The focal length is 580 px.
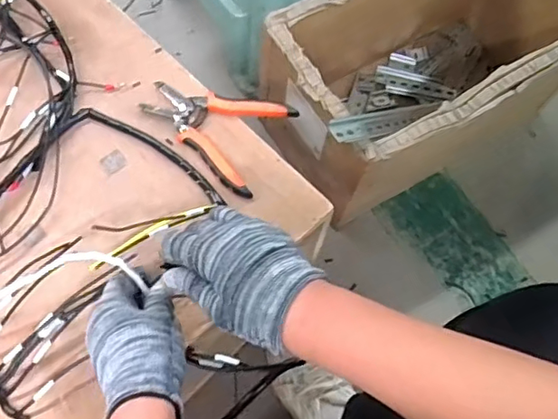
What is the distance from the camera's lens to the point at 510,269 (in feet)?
2.983

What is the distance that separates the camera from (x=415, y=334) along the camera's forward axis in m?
0.391

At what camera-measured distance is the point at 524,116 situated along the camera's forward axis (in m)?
1.006

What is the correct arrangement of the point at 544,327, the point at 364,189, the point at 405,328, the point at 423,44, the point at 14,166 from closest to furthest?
1. the point at 405,328
2. the point at 544,327
3. the point at 14,166
4. the point at 364,189
5. the point at 423,44

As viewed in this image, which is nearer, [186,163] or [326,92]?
[186,163]

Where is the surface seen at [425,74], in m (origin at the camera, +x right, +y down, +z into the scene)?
(0.256, -0.237, 1.004)

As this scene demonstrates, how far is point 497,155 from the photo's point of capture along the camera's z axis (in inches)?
39.97

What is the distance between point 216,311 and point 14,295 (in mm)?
205

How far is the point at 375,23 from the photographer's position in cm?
86.5

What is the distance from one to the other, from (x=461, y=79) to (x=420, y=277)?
1.206 ft

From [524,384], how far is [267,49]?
0.570m

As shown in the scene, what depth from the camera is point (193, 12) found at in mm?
1047

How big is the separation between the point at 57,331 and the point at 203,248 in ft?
0.610

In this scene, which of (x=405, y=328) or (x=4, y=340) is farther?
(x=4, y=340)

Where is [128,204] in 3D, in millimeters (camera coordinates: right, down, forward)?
(-153, -5, 584)

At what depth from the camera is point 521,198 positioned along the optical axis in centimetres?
100.9

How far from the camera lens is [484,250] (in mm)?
920

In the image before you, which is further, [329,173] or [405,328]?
[329,173]

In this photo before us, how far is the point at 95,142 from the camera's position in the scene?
0.611 m

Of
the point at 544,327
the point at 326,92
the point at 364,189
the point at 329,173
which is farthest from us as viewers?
the point at 364,189

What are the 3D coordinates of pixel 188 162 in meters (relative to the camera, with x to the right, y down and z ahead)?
(-0.096, -0.050, 0.606)

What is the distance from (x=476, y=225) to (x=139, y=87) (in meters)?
0.572

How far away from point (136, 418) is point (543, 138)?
872mm
